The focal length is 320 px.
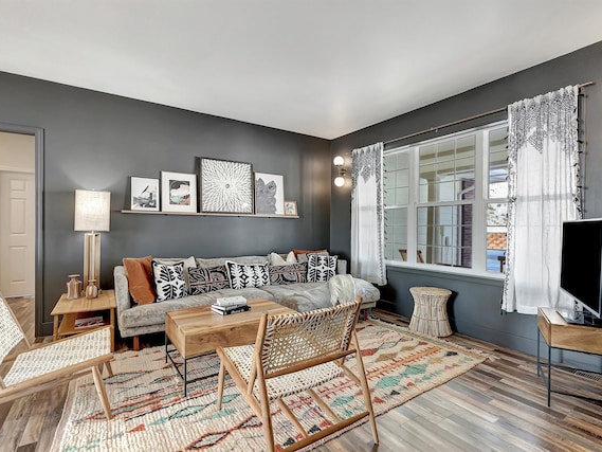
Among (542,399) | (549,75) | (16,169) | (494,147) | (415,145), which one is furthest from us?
(16,169)

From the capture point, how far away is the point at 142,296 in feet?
10.4

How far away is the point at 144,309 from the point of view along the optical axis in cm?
305

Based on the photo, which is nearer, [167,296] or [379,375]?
[379,375]

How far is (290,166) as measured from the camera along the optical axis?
5.03 meters

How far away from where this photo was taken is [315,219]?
5.29m

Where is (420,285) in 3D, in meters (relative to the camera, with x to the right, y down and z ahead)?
(1.49, 0.74, 3.99)

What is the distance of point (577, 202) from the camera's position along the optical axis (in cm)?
257

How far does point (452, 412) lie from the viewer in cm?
203

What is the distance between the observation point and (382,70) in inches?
119

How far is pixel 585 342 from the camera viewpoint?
78.2 inches

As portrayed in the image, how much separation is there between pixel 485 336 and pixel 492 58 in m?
2.65

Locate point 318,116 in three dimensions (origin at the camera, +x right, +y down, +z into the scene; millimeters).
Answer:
(249, -1465, 4365)

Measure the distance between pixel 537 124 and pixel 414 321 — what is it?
7.48 ft

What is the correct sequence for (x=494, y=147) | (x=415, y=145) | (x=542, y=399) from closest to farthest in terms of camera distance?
(x=542, y=399) → (x=494, y=147) → (x=415, y=145)

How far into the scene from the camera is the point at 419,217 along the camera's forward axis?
4142 millimetres

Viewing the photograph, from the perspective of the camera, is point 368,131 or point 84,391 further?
point 368,131

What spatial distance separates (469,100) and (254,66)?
2292 millimetres

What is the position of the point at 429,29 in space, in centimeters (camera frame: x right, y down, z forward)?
(95, -146, 237)

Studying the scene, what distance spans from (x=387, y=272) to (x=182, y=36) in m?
3.54

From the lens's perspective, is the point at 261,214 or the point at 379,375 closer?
the point at 379,375

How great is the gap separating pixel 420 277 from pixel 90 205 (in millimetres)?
3728

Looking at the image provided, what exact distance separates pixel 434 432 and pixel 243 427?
110cm
